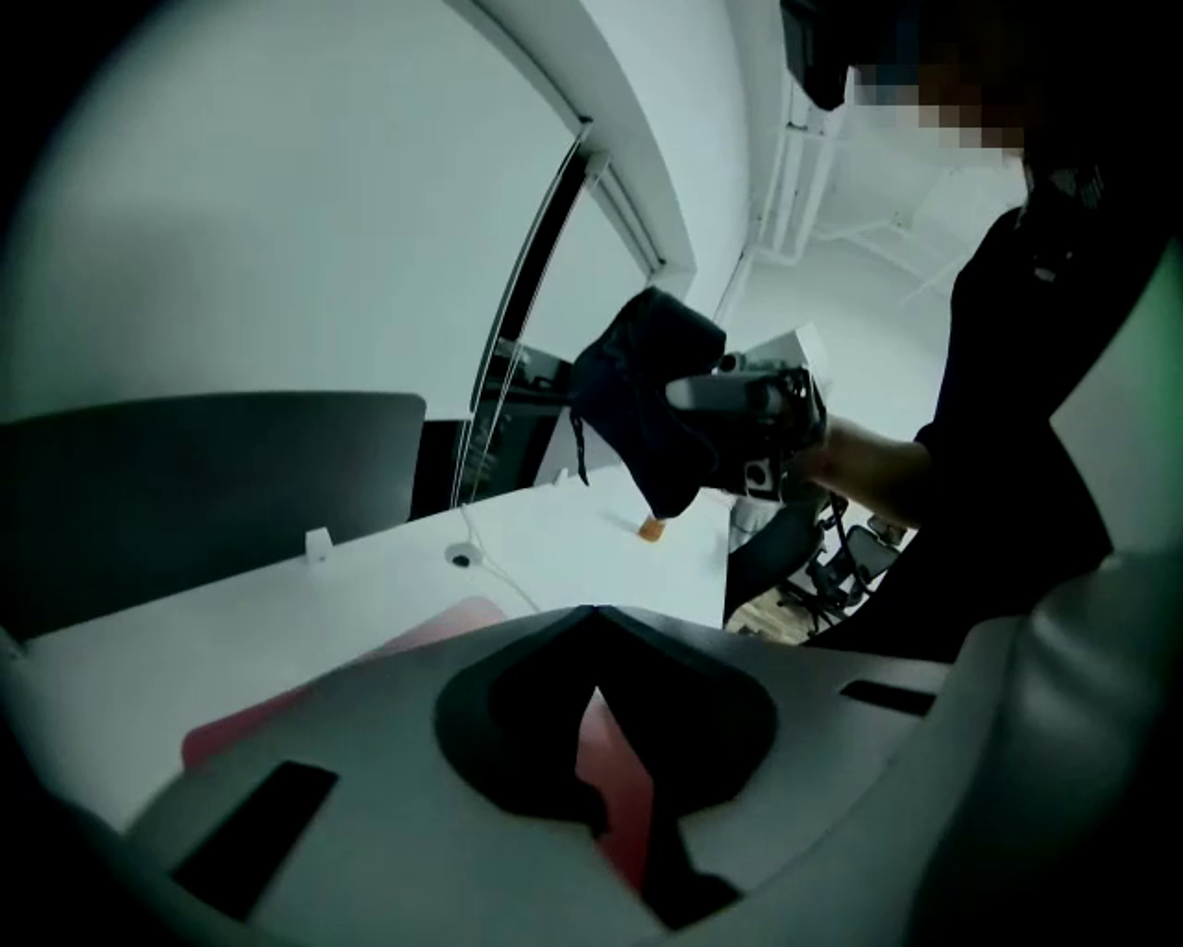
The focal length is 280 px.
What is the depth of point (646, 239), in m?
0.953
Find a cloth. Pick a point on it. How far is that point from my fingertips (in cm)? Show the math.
Where the fingertips would meet: pixel (611, 602), depth ≈ 11.0 cm
Cloth: pixel (647, 418), depth ≈ 17.5 cm
Ahead = object depth − fingertip depth = 17.5 − 11.0 = 6.5 cm
Right of the fingertips ≈ 2.8 cm
Down from the fingertips ≈ -8.9 cm
Distance = √(ahead² + right² + down²) = √(6.5² + 2.8² + (-8.9)²) = 11.4 cm
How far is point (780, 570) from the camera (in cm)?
67.4
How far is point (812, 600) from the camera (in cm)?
224.1
